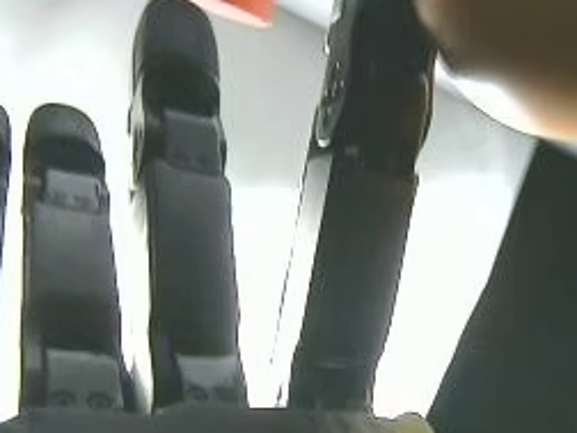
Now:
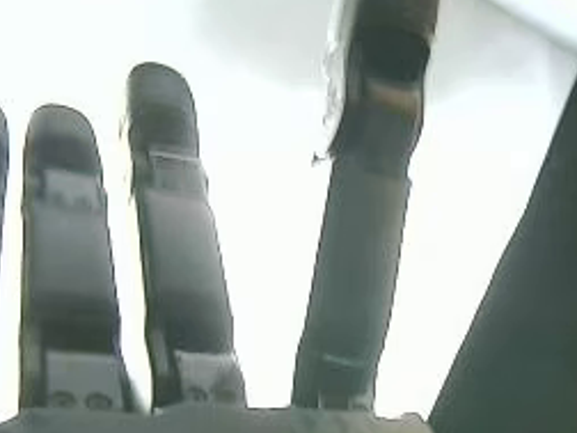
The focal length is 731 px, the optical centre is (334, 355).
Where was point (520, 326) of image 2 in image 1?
[488, 389]
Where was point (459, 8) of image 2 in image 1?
hidden
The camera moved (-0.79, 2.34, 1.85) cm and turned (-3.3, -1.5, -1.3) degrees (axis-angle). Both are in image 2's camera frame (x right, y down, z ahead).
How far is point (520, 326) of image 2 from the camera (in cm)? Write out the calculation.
Same point in image 1: (488, 389)
Lens distortion: small
With the camera's turn undone = (488, 389) rotated by (3.3, 1.5, 1.3) degrees = (508, 351)
Parallax in y = 351 - 326 = 25 px
Pixels from centre = 351 - 355 = -4 px
Depth = (focal length * move down - pixels from centre * move ahead) / parallax = (731 * 2.34 - (-4) * 1.85) / 25 = (1710.54 - (-7.4)) / 25 = 1717.94 / 25 = 68.7 cm
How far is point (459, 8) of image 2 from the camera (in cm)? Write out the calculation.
Same point in image 1: hidden, so can't triangulate
Depth ~ 50.6 cm
